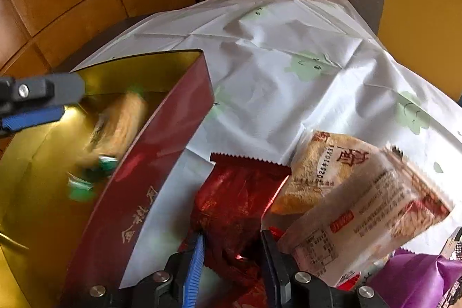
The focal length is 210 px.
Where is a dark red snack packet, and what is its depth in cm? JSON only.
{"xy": [231, 203], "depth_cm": 10.7}
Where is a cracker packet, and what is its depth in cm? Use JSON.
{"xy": [385, 203], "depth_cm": 7.0}
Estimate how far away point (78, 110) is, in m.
0.25
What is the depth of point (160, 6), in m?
0.70
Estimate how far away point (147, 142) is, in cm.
11.6
